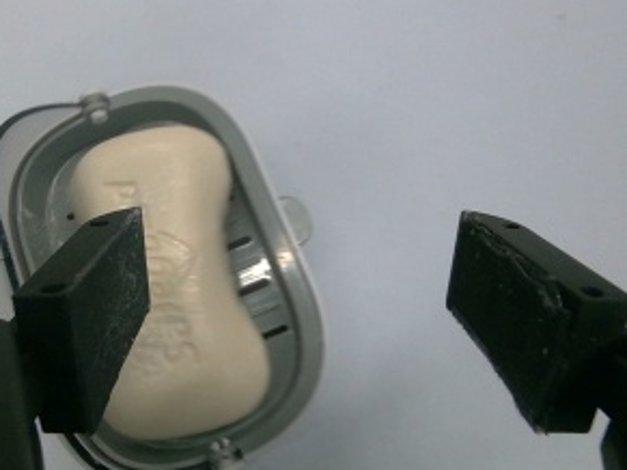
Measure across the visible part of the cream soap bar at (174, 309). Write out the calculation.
Actual size ≈ 9.0 cm
Edges: (146, 130), (194, 433)
Apparent size = √((194 − 146)² + (433 − 130)²) = 307 px
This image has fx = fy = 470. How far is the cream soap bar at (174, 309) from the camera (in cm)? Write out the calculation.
Distance from the camera = focal length × actual size / apparent size = 470 × 9.0 / 307 = 13.8 cm
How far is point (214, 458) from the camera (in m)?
0.132
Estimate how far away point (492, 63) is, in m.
0.227
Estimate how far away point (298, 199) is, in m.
0.201
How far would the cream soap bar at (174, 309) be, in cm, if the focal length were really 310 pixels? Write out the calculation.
Distance from the camera = focal length × actual size / apparent size = 310 × 9.0 / 307 = 9.1 cm
